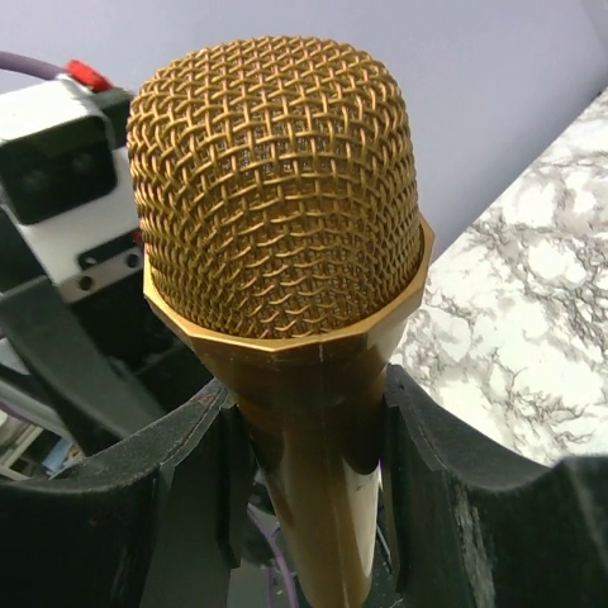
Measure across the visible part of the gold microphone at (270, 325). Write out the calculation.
Real span ≈ 4.2 cm
Endpoints: (180, 336), (413, 310)
Apparent span = √((413 - 180)² + (336 - 310)²) = 234 px
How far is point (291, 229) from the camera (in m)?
0.075
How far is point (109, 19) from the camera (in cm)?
61.1
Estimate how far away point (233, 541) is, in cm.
10.5
